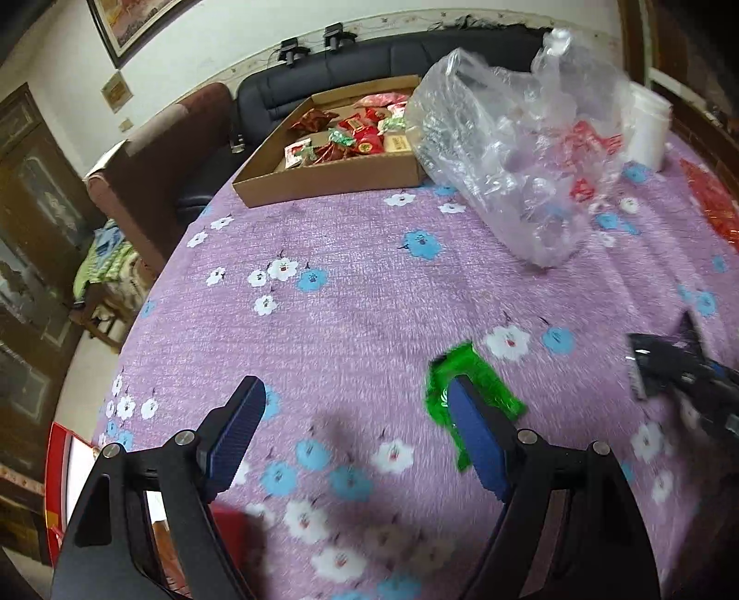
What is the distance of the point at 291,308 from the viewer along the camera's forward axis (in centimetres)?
19.5

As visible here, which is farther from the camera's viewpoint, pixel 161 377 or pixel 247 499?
pixel 161 377

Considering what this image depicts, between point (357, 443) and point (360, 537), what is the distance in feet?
0.171

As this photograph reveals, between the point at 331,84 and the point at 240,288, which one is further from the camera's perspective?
the point at 331,84

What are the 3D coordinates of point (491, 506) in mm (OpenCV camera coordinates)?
(64, 96, 97)

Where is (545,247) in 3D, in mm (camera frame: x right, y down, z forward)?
(122, -35, 151)

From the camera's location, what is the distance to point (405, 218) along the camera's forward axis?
0.711 ft

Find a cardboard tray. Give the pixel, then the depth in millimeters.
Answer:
(333, 178), 247 millimeters

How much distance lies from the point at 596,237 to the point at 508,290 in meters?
0.097

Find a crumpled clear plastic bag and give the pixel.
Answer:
(517, 153)

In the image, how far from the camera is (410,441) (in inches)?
5.03

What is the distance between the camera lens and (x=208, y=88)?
3.607 ft

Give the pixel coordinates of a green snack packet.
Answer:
[481,379]

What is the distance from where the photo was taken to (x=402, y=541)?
0.098 meters

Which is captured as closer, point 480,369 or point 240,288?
point 480,369

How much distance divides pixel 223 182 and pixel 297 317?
110.6 centimetres

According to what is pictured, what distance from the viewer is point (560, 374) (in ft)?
0.399

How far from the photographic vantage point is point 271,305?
20.1 centimetres

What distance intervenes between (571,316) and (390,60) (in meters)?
1.289

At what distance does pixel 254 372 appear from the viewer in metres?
0.172
